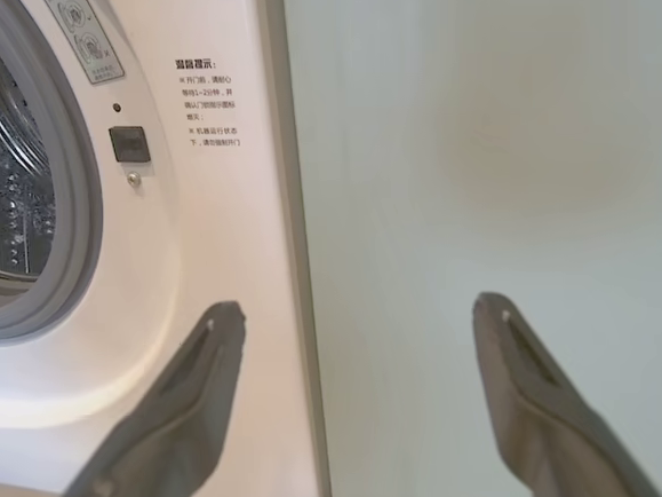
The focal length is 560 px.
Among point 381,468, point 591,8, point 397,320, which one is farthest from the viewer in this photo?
point 381,468

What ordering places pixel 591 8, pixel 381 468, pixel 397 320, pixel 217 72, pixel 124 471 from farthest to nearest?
pixel 381 468 > pixel 397 320 > pixel 217 72 > pixel 591 8 > pixel 124 471

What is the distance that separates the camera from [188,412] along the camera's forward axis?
8.0 cm

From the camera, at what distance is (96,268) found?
39.9 cm

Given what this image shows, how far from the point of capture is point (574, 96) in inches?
10.12

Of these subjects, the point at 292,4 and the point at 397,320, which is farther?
the point at 397,320

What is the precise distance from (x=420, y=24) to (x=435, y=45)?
0.012 meters

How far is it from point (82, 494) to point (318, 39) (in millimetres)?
241

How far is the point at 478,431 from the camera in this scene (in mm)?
374

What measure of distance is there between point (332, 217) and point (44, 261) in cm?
25.9

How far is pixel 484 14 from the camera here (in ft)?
0.813

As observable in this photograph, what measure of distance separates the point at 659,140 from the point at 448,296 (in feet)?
0.448

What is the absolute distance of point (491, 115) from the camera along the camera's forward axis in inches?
10.60

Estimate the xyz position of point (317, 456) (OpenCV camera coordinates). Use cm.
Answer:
(-1.0, 15.6, 42.4)

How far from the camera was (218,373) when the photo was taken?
8.9cm

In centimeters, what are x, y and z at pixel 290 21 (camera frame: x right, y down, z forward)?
(-1.9, -10.9, 26.8)

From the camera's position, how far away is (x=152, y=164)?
34.4 centimetres

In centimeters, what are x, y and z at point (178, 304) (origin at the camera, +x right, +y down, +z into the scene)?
(-10.0, 3.7, 37.5)

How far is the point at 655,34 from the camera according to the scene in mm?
237

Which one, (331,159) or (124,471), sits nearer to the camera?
(124,471)

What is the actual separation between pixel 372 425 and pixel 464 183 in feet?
0.629

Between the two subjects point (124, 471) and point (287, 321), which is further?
point (287, 321)

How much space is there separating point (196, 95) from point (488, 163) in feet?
0.509
